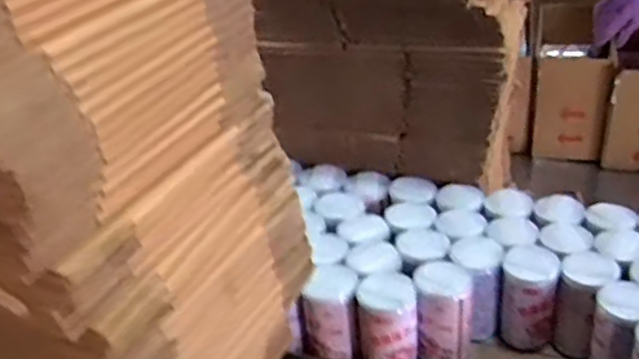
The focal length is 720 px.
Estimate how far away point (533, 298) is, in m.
0.84
